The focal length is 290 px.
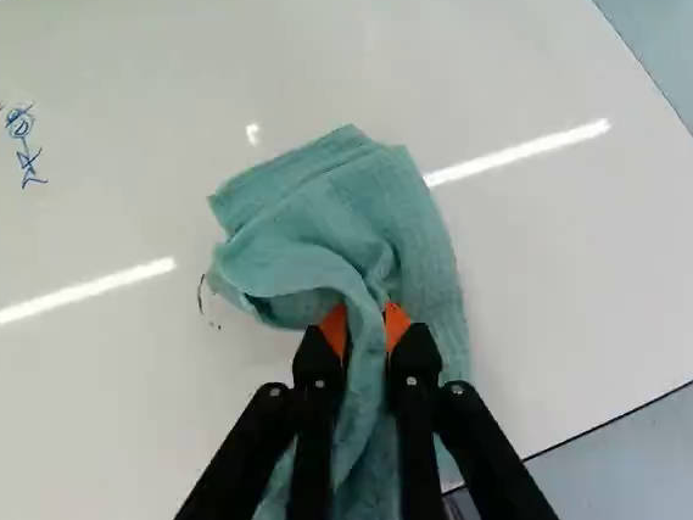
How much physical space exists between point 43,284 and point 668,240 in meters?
0.489

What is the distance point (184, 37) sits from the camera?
28.9 centimetres

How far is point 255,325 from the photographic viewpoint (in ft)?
0.704

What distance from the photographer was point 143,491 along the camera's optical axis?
0.191 metres

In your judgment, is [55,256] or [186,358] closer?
[186,358]

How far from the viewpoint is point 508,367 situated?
0.195 m

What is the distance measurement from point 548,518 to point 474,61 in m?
0.320

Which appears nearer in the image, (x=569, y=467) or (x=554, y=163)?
(x=554, y=163)

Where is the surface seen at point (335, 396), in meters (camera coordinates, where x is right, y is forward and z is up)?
(-0.004, 0.111, -0.053)

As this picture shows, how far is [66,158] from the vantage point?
0.263 m

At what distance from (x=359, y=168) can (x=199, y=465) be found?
218mm

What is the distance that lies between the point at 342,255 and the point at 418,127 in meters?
0.154

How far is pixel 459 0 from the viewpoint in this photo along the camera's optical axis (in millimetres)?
280

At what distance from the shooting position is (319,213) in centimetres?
16.6

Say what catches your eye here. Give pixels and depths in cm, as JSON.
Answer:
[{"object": "green cloth towel", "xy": [408, 205], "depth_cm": 17.0}]

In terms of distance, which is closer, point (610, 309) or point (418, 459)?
point (418, 459)

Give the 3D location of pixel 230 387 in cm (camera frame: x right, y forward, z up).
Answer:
(-8.0, 20.4, -8.9)

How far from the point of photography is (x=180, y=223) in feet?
0.785
